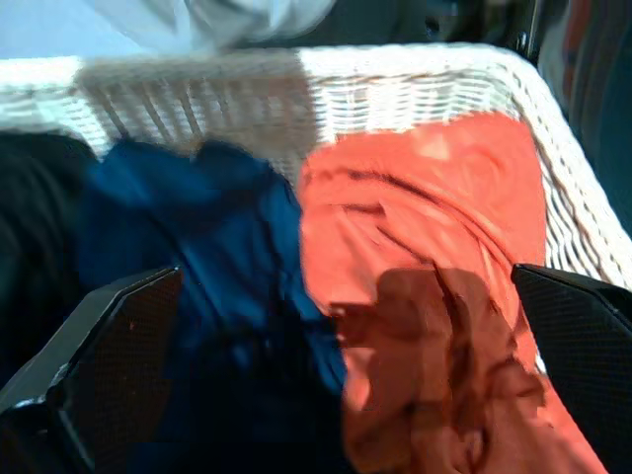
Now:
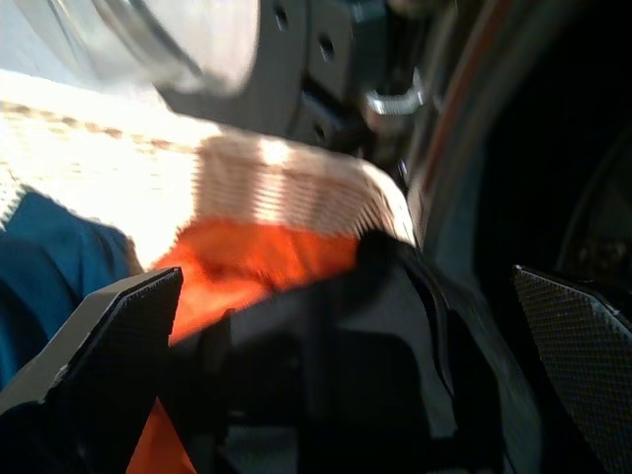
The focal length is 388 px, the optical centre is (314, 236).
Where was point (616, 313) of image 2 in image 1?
on the gripper
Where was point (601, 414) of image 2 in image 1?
on the gripper
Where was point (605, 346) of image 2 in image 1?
on the gripper
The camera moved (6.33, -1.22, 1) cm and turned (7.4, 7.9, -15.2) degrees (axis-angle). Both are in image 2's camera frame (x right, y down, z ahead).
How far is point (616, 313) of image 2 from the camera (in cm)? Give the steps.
In image 1: it moves with the camera, so can't triangulate
Estimated depth ≈ 7.1 cm
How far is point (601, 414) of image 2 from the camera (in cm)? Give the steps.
In image 1: it moves with the camera, so can't triangulate
Estimated depth ≈ 7.5 cm
